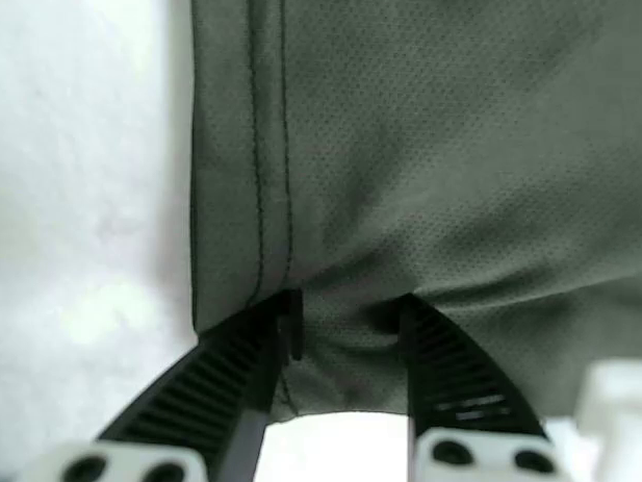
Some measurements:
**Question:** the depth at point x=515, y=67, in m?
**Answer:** 0.113 meters

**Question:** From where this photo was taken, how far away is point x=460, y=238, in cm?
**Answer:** 12.7 centimeters

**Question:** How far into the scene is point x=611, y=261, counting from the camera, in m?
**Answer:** 0.131 meters

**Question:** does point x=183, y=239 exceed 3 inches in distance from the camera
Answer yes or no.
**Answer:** yes

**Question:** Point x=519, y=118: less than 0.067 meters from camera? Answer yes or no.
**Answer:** no

